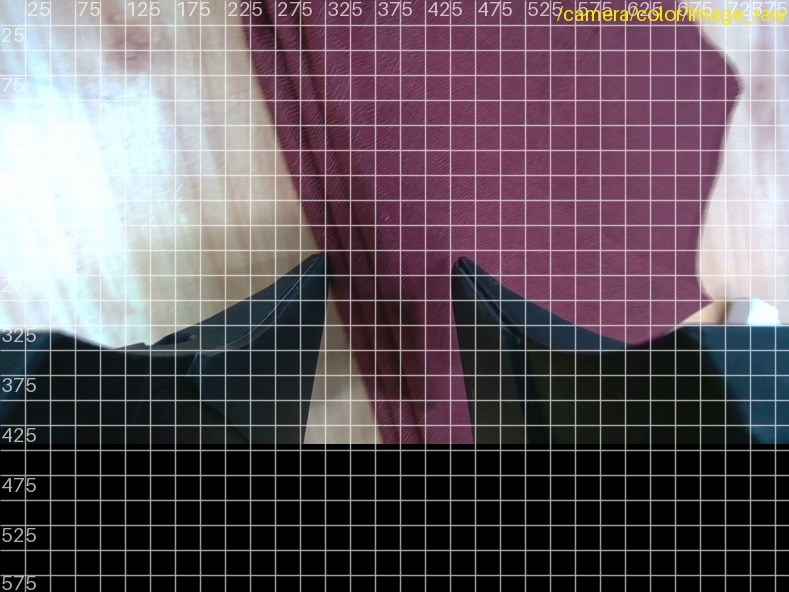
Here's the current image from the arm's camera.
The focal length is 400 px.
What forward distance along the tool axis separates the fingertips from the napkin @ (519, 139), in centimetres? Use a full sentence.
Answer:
Counting only the direction the gripper points, the napkin @ (519, 139) is ahead of the jaw tips by 7.4 centimetres.
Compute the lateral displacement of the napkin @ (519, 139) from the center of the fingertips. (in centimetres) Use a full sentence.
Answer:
To be in line with the napkin @ (519, 139), the fingertips should slide 6.5 centimetres right.
